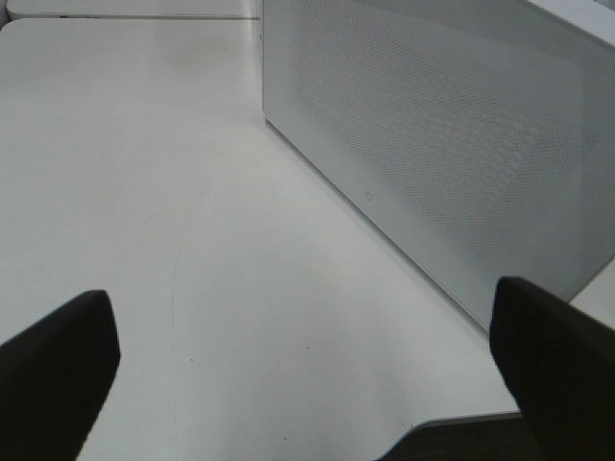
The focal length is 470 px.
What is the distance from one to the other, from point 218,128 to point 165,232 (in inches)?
5.99

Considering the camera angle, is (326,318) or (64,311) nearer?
(64,311)

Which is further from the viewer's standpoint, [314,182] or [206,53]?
[206,53]

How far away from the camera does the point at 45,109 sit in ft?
1.762

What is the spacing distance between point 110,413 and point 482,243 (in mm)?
289

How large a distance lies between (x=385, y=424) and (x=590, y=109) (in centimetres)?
24.6

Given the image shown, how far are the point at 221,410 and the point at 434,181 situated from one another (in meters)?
0.228

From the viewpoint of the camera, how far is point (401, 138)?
1.190 feet

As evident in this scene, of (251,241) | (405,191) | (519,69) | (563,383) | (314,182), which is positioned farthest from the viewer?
(314,182)

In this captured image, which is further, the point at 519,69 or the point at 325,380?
the point at 325,380

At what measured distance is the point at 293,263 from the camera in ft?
1.397

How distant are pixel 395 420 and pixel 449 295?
12.0 centimetres

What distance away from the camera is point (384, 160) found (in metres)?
0.391

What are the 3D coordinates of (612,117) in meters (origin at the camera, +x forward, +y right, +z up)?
(0.229, 0.147, 0.044)

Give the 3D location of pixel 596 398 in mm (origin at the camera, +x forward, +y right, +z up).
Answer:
(84, 51, -33)

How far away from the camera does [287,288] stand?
1.343ft

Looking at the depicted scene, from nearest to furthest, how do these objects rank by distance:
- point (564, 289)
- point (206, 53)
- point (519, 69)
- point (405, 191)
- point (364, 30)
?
point (519, 69), point (564, 289), point (364, 30), point (405, 191), point (206, 53)

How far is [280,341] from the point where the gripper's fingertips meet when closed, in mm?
269

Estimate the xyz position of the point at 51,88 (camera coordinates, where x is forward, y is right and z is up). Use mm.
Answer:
(560, -297, 141)

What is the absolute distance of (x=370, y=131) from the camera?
1.279 ft

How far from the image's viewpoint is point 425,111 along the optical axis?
1.082 ft

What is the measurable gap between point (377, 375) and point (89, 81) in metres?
0.470

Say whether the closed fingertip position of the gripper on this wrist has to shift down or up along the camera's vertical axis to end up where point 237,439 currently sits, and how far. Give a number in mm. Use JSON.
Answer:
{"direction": "down", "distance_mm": 128}

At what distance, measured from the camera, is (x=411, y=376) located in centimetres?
36.8

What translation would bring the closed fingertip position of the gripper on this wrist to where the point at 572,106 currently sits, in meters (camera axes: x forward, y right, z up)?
(0.123, 0.136, 0.084)

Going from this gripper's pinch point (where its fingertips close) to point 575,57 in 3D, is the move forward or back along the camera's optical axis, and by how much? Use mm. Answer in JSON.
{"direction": "forward", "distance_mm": 111}

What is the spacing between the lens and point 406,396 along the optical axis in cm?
35.8
